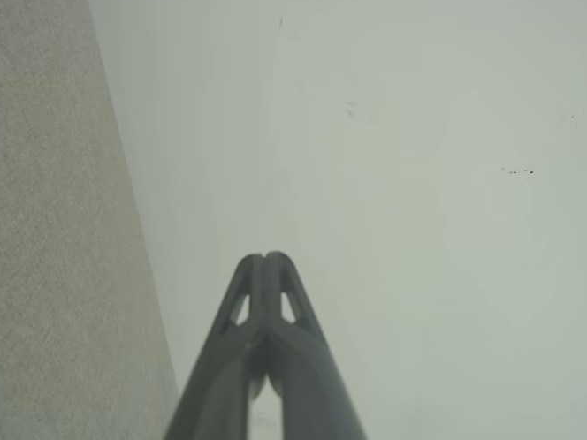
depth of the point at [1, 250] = 20.6 cm
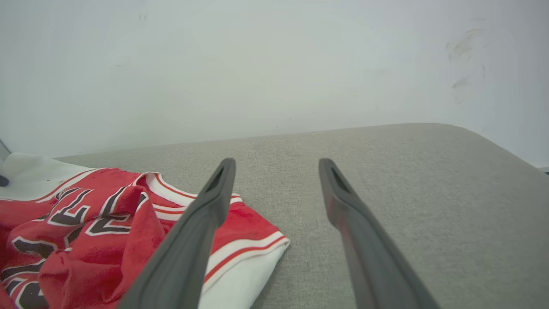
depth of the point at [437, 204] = 22.0 cm
